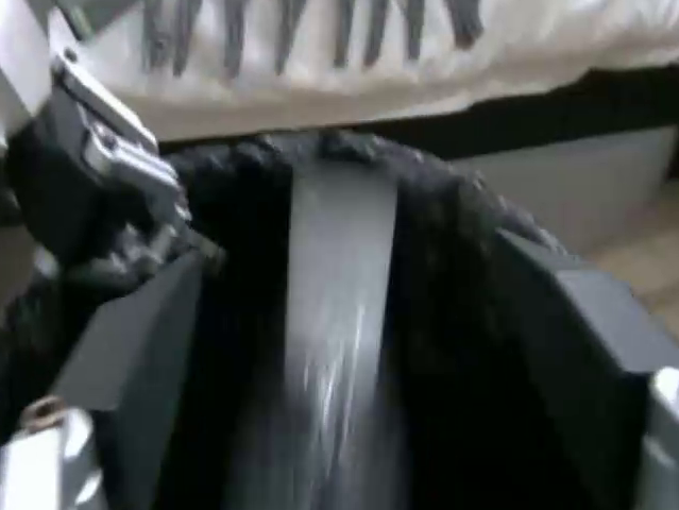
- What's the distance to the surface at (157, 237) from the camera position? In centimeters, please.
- About 20.0cm.
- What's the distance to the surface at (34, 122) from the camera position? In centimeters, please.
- About 16.7cm.
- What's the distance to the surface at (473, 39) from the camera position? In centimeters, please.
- About 70.3cm.
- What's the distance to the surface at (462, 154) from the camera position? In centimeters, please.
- About 85.6cm.
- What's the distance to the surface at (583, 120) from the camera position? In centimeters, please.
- About 98.9cm.
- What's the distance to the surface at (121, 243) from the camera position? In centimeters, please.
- About 19.0cm.
